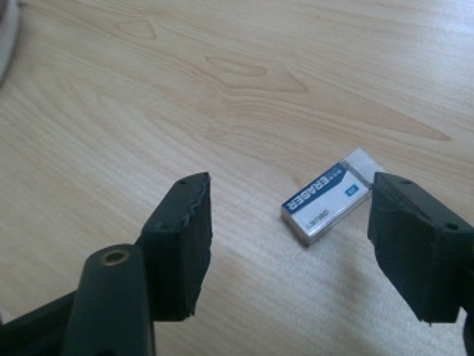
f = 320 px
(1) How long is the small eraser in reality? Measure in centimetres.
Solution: Estimated 4.5 cm.
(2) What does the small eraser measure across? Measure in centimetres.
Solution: I'd estimate 1.8 cm.
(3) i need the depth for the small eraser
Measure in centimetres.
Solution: 12.9 cm, roughly.
